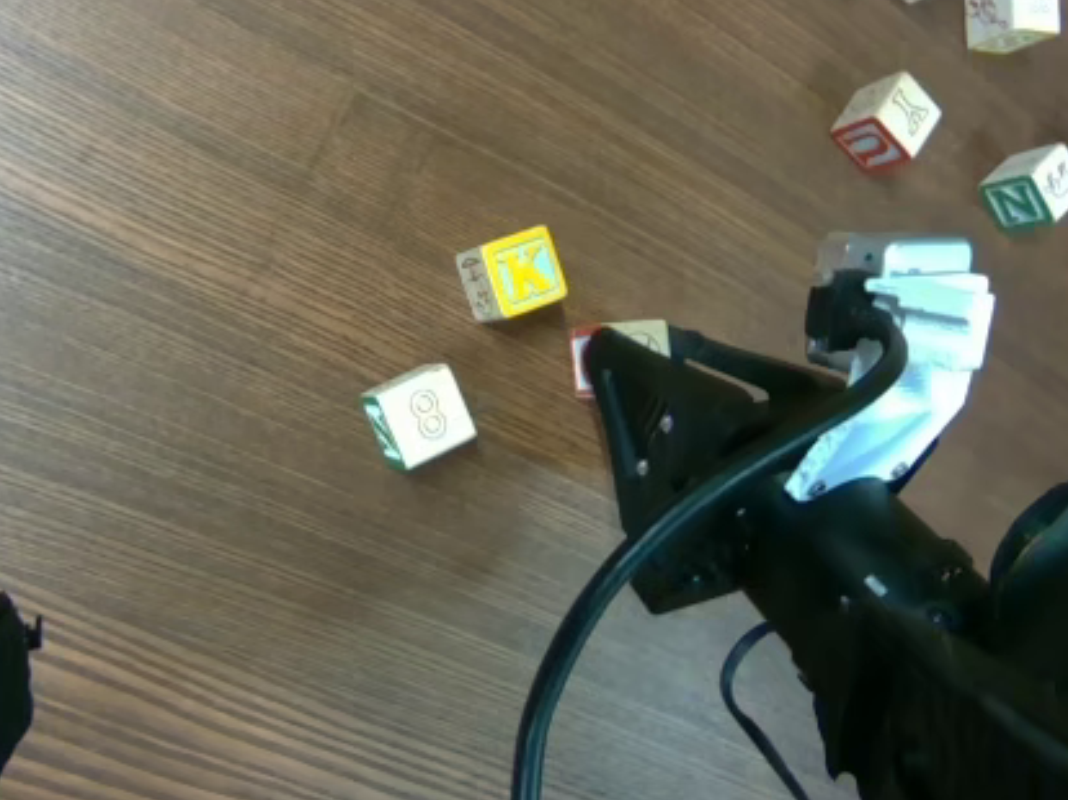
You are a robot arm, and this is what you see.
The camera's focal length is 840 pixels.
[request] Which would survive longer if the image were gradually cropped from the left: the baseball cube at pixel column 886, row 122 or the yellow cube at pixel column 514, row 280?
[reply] the baseball cube
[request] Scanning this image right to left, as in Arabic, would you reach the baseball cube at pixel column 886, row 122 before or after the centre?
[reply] before
